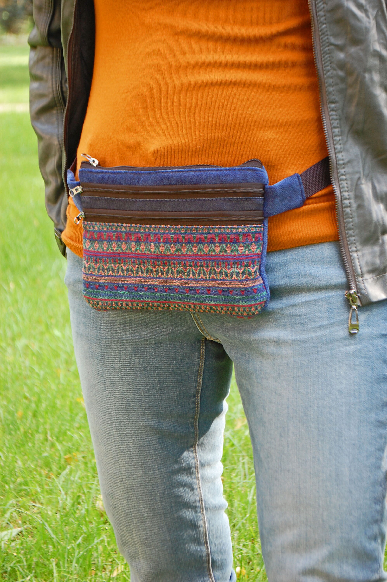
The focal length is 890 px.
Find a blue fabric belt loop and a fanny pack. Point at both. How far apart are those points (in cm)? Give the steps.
Blue fabric belt loop: at (284, 195), depth ≈ 105.3 cm
Fanny pack: at (181, 233), depth ≈ 107.9 cm
Difference across the image ≈ 12.9 cm
Depth difference = 107.9 - 105.3 = 2.6 cm
Distance = √(difference across the image² + depth difference²) = √(12.9² + 2.6²) = 13.2 cm
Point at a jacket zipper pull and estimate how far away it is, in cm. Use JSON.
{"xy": [353, 312], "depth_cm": 104.3}
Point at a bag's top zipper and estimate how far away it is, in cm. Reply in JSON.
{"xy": [169, 190], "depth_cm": 107.5}
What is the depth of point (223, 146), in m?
1.075
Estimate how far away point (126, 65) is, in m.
1.123
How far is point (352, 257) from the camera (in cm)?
105.5
